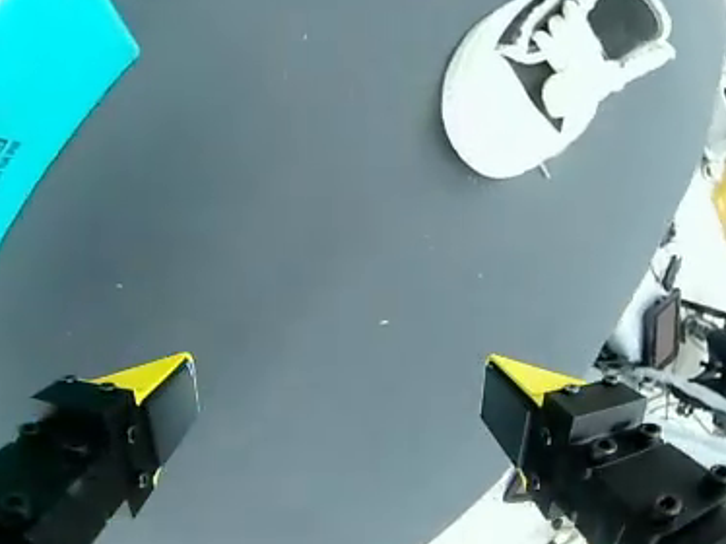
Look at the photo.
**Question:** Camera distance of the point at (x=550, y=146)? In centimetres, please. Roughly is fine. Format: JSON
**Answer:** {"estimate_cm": 25}

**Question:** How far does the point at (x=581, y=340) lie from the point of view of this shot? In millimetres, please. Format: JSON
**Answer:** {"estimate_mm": 360}

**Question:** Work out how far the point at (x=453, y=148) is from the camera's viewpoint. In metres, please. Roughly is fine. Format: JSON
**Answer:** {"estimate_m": 0.28}

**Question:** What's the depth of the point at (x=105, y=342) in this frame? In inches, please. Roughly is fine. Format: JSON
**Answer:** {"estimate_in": 9}

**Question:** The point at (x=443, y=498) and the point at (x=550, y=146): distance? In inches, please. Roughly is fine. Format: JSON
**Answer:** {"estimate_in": 13}

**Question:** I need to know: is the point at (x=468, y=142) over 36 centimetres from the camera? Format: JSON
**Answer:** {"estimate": false}

